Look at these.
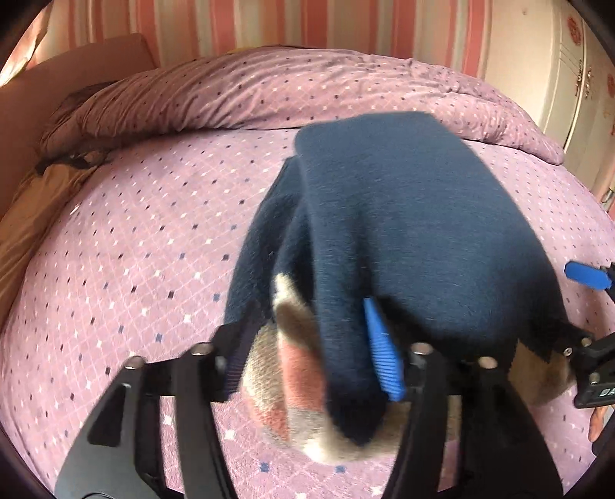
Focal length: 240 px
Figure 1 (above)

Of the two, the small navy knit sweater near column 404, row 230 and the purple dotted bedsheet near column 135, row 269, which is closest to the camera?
the small navy knit sweater
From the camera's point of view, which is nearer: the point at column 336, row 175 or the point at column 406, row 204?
the point at column 406, row 204
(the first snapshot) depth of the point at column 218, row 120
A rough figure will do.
45 cm
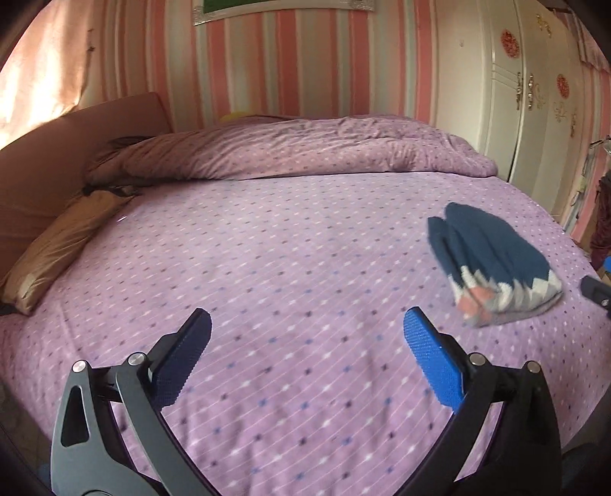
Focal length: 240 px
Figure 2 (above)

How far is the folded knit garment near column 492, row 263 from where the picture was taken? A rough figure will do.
31 cm
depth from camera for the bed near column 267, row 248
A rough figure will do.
51 cm
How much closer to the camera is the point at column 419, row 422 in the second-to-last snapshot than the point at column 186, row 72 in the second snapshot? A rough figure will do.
126 cm
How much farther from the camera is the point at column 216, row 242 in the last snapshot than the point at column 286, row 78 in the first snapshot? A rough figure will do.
11 cm
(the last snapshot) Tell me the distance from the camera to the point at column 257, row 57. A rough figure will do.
129 cm
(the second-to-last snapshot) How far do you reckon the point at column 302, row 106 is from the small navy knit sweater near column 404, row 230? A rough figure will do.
42 cm
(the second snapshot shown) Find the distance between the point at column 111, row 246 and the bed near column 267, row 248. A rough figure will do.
51 cm
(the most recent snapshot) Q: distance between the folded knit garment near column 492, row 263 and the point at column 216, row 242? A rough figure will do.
58 cm
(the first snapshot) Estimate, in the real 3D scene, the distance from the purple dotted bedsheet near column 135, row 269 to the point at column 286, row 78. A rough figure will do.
47 cm
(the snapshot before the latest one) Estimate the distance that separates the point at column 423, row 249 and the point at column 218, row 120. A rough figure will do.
51 cm
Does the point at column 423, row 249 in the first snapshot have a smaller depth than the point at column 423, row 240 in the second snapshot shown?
yes
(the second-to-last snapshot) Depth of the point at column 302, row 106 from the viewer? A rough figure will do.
44 cm
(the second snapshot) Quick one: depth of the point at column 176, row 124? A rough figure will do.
156 cm
